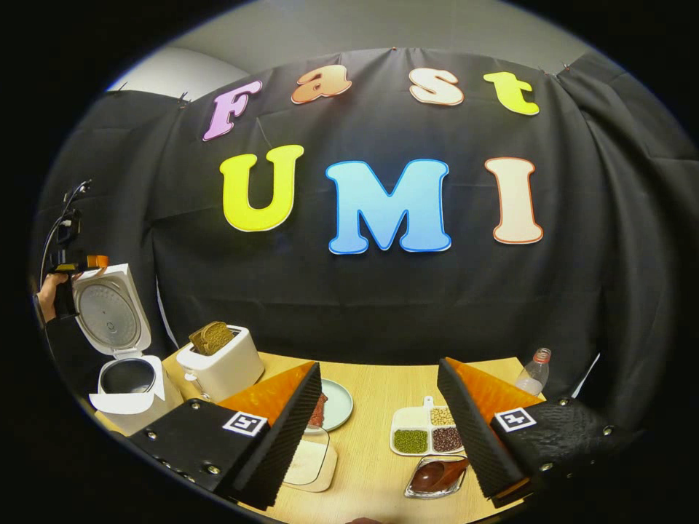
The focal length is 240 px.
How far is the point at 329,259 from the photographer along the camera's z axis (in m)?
0.66

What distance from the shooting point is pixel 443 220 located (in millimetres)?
587

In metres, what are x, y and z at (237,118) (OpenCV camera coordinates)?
(-0.455, -0.620, 0.658)

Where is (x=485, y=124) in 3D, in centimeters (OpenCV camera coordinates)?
(40.7, -49.9, 52.3)

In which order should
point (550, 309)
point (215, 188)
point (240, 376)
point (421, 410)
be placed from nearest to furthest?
point (421, 410) → point (240, 376) → point (550, 309) → point (215, 188)

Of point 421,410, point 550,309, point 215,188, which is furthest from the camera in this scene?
point 215,188

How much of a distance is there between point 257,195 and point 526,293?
90.0cm

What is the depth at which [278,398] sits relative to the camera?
0.09 m

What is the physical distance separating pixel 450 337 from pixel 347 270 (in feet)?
1.24

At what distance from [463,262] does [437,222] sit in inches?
5.67

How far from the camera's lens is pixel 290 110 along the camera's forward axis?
62.3cm

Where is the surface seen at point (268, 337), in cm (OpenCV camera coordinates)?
(-28.2, 28.6, 72.8)

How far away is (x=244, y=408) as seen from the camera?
0.257 feet

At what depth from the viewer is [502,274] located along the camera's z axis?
0.57 metres

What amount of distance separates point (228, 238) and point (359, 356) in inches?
23.75

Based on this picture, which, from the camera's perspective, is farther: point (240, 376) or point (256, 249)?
point (256, 249)

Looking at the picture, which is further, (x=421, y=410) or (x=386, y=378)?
(x=386, y=378)

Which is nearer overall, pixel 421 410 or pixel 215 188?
pixel 421 410

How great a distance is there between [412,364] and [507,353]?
323mm

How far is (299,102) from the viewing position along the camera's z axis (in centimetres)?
61.6

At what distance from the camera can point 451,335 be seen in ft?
2.02

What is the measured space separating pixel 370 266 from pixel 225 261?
1.597ft

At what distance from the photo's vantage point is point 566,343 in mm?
458
